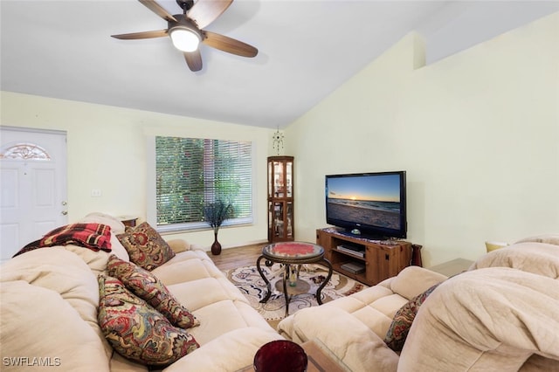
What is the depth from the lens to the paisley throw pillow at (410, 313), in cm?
98.2
